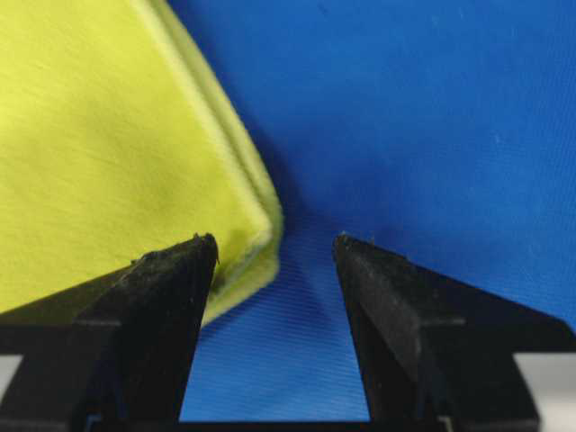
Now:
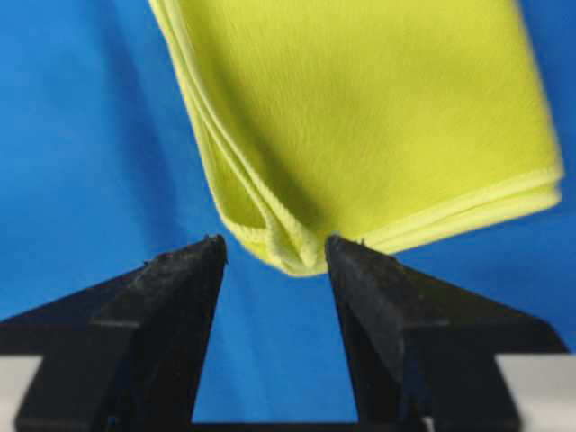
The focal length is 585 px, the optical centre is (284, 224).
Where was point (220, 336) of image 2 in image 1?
out of view
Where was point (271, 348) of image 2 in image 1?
out of view
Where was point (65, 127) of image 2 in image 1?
out of view
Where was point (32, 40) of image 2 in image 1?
out of view
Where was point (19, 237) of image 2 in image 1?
out of view
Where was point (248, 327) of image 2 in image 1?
out of view
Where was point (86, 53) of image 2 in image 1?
out of view
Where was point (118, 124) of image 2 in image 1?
out of view
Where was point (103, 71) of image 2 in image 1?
out of view
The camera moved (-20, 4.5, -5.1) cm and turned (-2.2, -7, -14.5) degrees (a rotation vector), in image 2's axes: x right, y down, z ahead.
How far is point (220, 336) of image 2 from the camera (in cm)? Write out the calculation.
In image 1: out of view, so can't triangulate
Depth ≈ 26.3 cm
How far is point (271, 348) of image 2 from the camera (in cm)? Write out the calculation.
In image 1: out of view, so can't triangulate
Depth ≈ 26.0 cm
